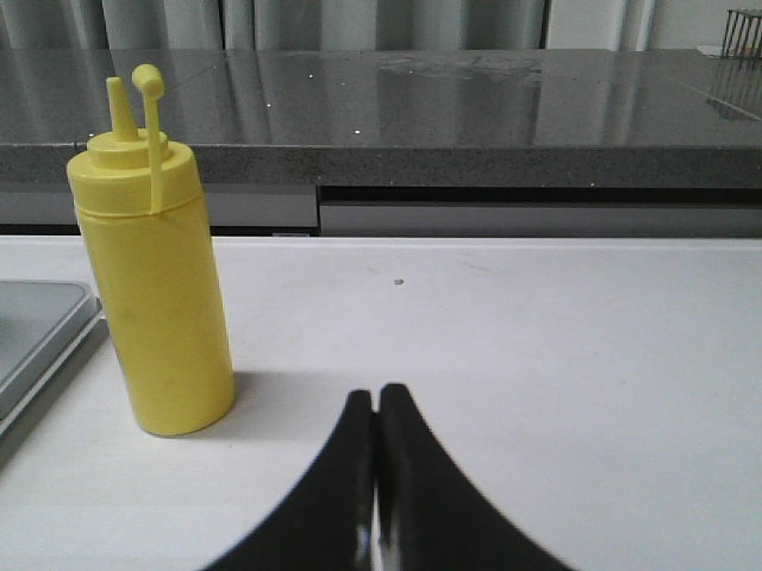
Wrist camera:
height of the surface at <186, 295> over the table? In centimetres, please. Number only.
9.2
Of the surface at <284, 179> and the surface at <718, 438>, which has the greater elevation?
surface at <284, 179>
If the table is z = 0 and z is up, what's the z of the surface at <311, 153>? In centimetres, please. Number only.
9.0
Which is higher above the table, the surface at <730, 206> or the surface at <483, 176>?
surface at <483, 176>
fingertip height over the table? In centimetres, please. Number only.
16.7
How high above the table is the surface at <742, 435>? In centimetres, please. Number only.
0.0
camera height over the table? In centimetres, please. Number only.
25.1
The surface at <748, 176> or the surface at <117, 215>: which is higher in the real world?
surface at <117, 215>
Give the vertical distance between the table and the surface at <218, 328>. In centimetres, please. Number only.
6.2
